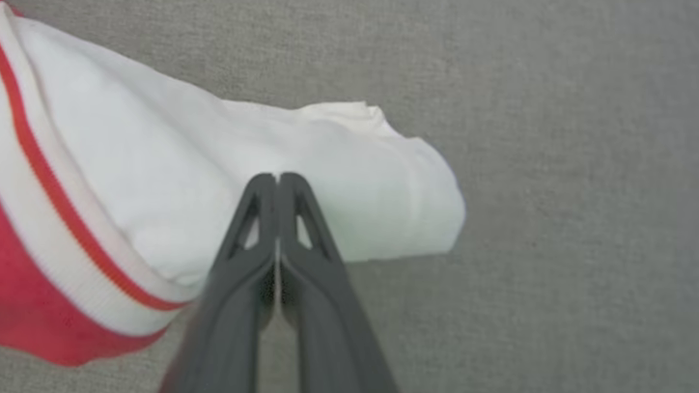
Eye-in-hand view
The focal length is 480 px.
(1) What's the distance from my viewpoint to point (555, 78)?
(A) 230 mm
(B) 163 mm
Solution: A
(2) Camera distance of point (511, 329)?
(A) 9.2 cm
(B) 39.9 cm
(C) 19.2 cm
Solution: C
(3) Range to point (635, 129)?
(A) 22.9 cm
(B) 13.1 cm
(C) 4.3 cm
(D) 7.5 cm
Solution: A
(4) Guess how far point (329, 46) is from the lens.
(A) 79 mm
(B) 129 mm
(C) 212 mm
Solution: C
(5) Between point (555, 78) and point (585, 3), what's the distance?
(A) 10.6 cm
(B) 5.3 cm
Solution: B
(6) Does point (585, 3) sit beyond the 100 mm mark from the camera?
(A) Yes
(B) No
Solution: A
